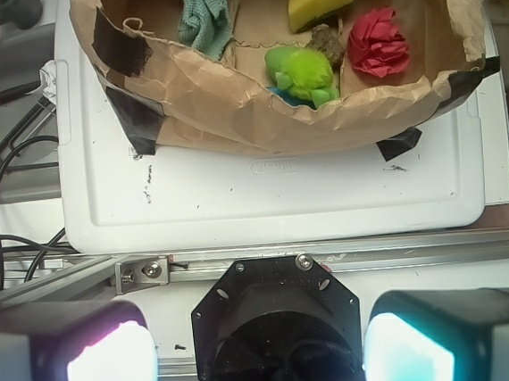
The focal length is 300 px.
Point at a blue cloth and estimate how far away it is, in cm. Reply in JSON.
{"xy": [205, 28], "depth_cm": 25.0}
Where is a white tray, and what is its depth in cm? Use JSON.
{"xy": [178, 198], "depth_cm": 29.1}
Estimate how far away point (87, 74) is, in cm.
28.8
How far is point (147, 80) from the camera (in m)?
0.171
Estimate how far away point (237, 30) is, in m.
0.284
